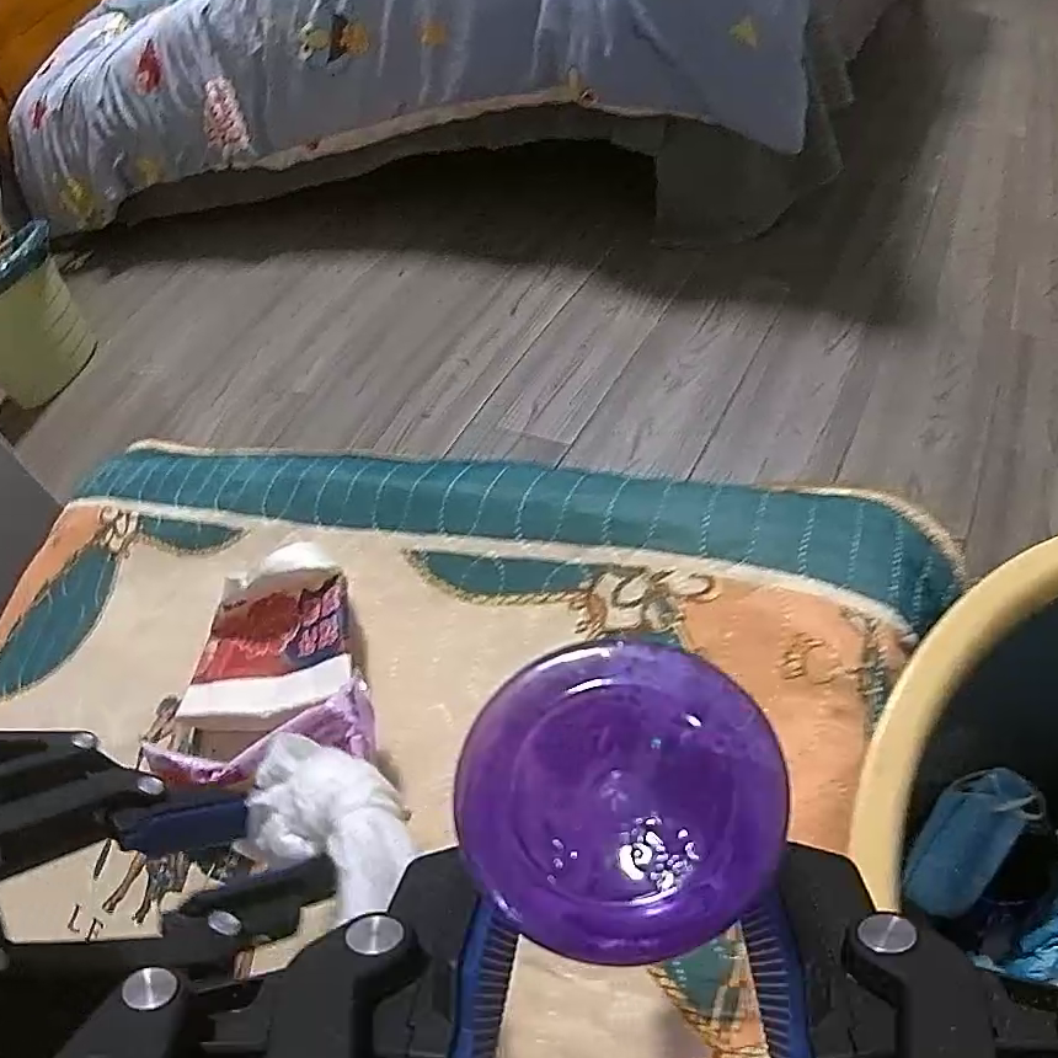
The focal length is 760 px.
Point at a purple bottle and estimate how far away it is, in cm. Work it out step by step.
Location: (620, 799)
Endpoints: (504, 683), (739, 918)
Size in pixels = √((739 - 504)² + (918 - 683)²) = 332 px
True size ≈ 3.6 cm
Distance = focal length × true size / size in pixels = 760 × 3.6 / 332 = 8.2 cm
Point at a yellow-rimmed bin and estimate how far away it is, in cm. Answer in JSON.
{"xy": [901, 743], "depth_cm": 21.4}
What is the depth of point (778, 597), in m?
0.270
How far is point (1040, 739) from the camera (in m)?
0.319
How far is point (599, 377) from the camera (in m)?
0.739
